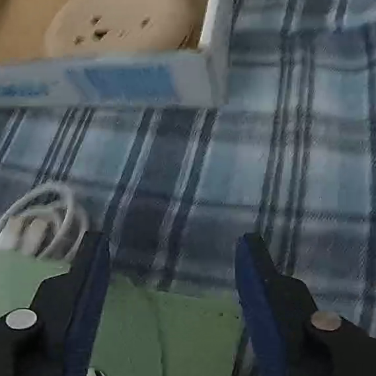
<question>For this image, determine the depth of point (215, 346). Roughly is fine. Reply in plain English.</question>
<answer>110 millimeters, roughly.</answer>
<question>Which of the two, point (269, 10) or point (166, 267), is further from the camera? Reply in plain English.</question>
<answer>Point (269, 10) is farther.</answer>
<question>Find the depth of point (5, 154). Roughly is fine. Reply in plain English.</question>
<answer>Around 191 millimeters.</answer>
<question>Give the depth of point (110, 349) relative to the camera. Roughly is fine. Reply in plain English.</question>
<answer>Somewhere near 113 millimeters.</answer>
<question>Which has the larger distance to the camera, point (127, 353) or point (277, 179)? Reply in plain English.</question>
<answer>Point (277, 179), by depth.</answer>
